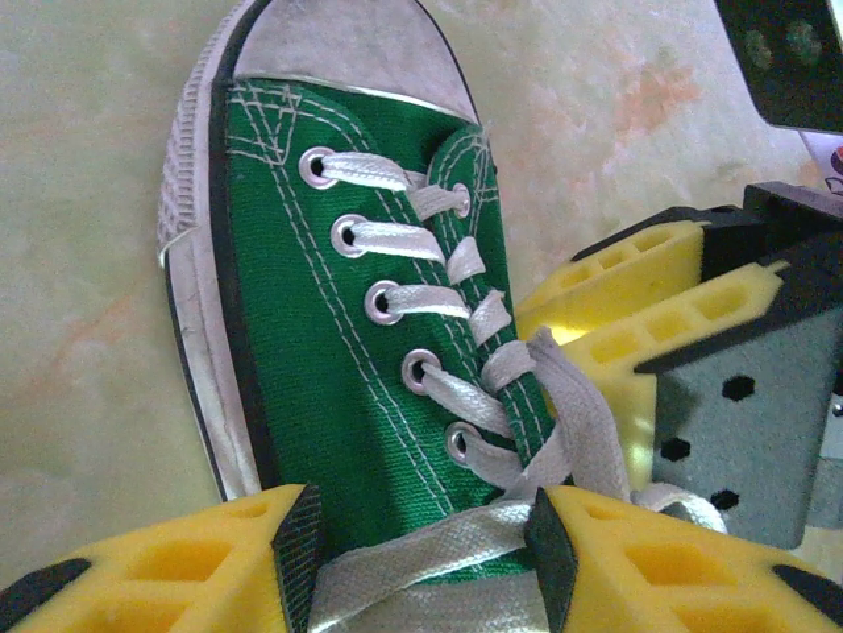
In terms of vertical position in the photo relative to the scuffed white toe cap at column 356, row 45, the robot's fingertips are further down.
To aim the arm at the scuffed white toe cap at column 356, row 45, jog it 2 cm to the left and 7 cm up.
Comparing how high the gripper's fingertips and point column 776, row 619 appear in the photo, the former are higher.
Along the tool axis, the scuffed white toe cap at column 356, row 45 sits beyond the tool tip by 7 cm.
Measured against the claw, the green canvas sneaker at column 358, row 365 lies left.
